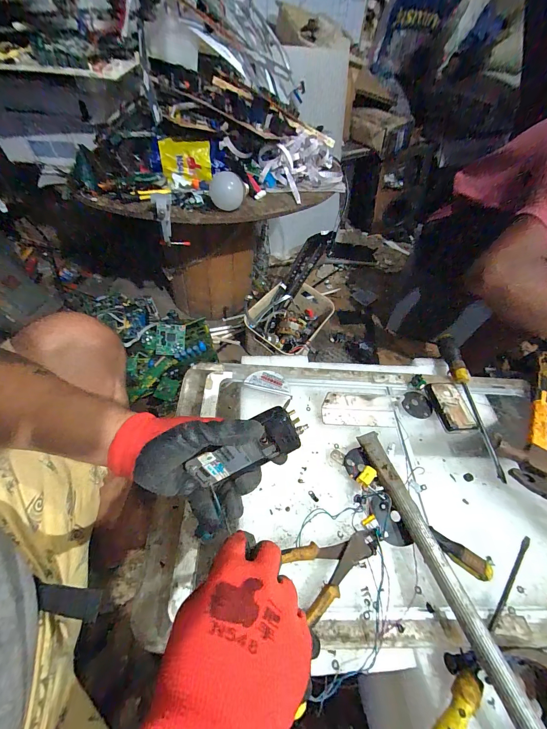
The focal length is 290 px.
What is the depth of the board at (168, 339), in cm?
89.3
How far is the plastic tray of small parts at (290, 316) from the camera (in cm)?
96.0
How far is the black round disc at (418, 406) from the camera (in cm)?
54.9
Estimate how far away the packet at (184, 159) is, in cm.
59.8
